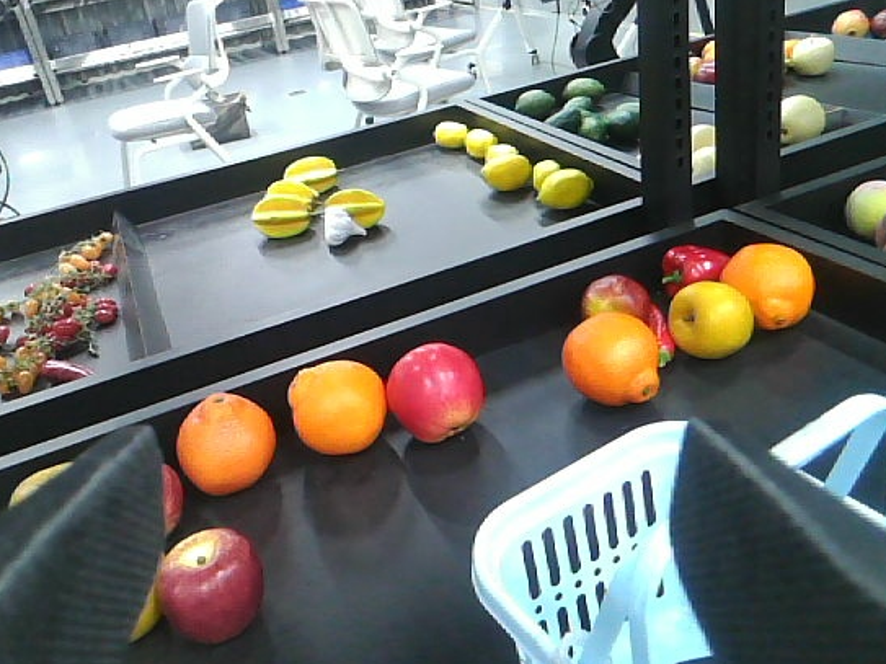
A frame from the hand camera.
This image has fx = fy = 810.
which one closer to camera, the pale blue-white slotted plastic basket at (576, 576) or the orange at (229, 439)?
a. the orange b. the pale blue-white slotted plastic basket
b

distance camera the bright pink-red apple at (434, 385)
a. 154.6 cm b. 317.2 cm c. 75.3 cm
c

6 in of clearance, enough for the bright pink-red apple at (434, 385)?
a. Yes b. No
a

